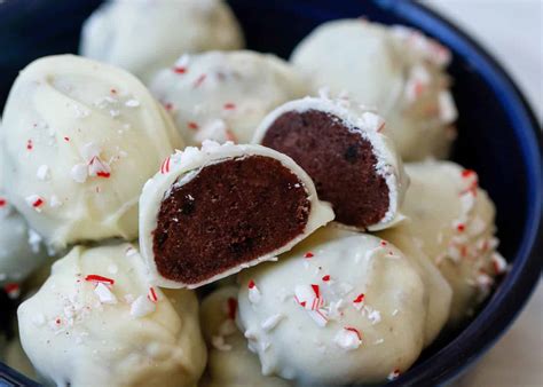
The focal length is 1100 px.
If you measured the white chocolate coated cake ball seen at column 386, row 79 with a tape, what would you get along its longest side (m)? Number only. 0.039
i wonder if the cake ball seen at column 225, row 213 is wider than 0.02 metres Yep
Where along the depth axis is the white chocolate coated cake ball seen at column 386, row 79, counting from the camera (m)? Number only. 0.250
